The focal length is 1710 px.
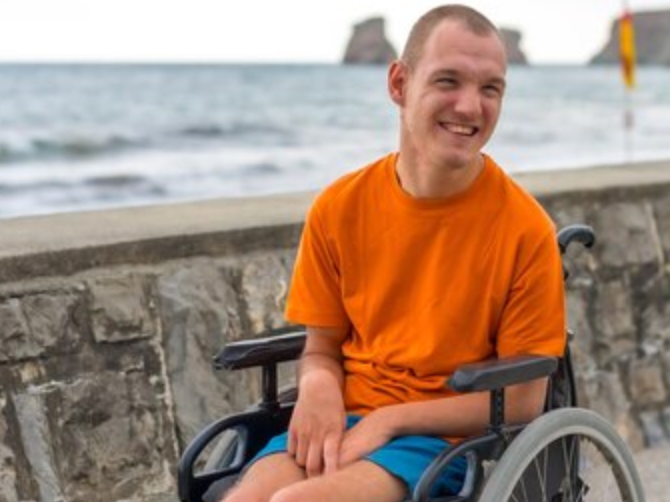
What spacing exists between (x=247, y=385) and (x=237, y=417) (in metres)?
1.18

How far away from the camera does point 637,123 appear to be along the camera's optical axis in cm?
3189

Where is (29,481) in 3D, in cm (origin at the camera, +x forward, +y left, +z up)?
(357, 63, -48)

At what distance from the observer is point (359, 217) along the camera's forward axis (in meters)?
2.76

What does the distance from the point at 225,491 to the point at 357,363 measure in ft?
0.98

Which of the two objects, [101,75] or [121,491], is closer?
[121,491]

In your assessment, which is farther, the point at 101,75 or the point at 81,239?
the point at 101,75

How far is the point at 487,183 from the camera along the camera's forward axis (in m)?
2.72

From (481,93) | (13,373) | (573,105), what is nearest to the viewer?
(481,93)

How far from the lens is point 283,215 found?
4341 mm

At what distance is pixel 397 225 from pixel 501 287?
198mm

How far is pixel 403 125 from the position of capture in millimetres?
2717

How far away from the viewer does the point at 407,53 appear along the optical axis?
268cm

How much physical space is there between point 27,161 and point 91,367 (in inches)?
734

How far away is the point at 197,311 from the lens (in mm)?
3940

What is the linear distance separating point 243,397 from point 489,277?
148 cm

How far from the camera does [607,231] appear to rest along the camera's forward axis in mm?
5125

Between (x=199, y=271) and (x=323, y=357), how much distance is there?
121cm

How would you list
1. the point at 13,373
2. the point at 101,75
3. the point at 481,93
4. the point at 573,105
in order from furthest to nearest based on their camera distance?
the point at 101,75 > the point at 573,105 > the point at 13,373 > the point at 481,93

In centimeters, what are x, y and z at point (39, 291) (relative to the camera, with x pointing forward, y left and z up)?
(362, 62, -8)

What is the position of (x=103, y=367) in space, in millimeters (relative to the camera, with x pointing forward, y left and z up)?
(3719, 502, -251)

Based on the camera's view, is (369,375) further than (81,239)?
No

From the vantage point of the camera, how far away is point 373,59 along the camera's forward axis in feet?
241
